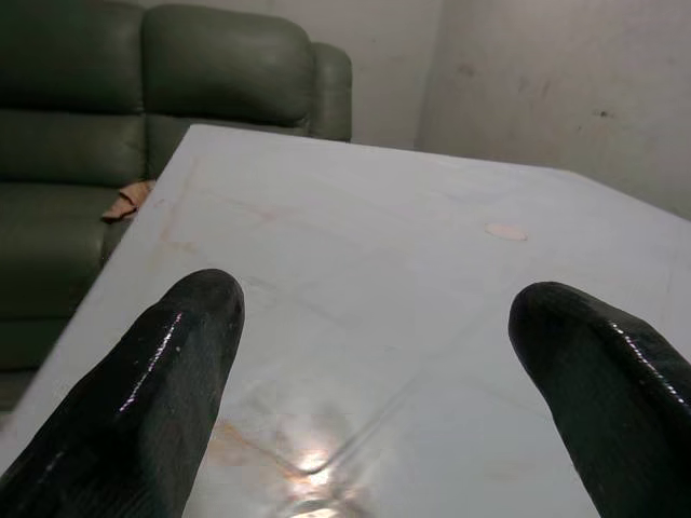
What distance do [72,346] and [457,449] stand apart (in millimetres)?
209

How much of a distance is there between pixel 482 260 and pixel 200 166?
367 mm

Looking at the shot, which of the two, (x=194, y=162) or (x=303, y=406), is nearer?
(x=303, y=406)

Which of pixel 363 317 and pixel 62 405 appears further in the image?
pixel 363 317

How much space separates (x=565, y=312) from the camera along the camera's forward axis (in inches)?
3.33

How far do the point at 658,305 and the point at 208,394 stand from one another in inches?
17.18

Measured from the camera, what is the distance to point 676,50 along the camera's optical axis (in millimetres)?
828

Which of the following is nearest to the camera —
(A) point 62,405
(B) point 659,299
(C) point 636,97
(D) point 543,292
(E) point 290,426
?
(A) point 62,405

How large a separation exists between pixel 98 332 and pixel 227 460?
11.5cm

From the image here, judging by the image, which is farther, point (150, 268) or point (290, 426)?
point (150, 268)

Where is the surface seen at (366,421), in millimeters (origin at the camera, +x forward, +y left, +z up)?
(225, -9, -82)

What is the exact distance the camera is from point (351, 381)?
0.249m

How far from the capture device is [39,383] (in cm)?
21.0

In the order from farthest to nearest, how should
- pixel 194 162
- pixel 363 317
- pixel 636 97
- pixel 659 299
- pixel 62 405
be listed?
pixel 636 97 → pixel 194 162 → pixel 659 299 → pixel 363 317 → pixel 62 405

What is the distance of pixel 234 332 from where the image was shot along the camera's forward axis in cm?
9.6

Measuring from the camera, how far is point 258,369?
245mm

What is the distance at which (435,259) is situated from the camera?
1.350ft

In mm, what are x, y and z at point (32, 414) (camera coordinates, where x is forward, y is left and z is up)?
(194, 141, -69)

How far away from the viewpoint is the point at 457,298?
0.351 m

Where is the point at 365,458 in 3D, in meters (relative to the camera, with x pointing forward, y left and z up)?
(0.205, -0.007, -0.092)

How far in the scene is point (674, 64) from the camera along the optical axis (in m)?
0.830

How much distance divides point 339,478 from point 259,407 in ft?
0.178

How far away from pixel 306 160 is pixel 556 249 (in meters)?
0.439
